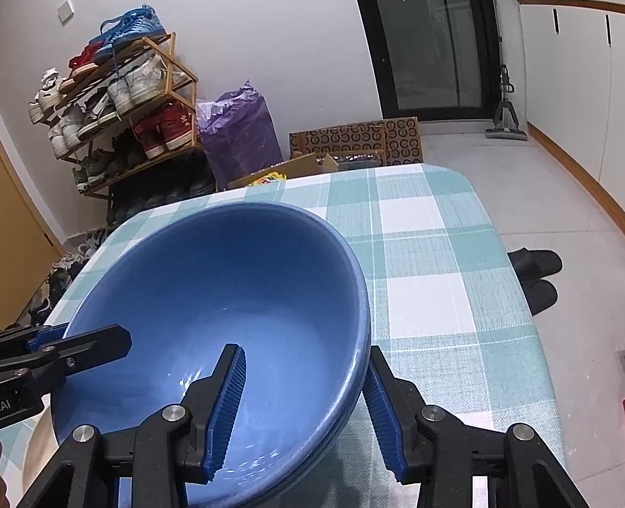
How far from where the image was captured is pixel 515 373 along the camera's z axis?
197 millimetres

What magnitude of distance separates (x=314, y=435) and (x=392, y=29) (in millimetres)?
1856

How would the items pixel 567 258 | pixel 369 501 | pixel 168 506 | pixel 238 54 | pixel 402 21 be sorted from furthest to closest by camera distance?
pixel 402 21
pixel 238 54
pixel 567 258
pixel 369 501
pixel 168 506

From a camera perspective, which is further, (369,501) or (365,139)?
(365,139)

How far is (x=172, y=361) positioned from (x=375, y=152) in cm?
104.5

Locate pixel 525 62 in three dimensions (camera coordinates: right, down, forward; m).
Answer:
(1.224, -1.123, 1.246)

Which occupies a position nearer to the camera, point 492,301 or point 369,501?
point 369,501

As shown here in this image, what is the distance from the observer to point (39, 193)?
1.523 meters

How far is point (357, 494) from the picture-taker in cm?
16.2

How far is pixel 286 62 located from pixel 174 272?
1073mm

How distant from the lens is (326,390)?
0.453ft

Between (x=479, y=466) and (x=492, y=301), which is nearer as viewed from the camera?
(x=479, y=466)

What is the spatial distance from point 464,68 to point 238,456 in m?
1.968

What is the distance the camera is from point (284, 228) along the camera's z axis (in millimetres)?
171

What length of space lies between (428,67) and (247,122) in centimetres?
120.7

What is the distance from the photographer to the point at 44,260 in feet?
5.165

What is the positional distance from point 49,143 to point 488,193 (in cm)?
230.8

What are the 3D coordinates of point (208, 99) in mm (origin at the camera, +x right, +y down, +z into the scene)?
(-406, -620, 1099)

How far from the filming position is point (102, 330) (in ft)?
0.444

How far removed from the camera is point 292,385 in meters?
0.156

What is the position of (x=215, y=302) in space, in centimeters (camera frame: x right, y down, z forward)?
(-6.4, 3.2, 20.0)

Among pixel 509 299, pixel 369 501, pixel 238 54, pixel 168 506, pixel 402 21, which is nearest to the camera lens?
pixel 168 506

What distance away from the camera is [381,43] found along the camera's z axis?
1.410 m
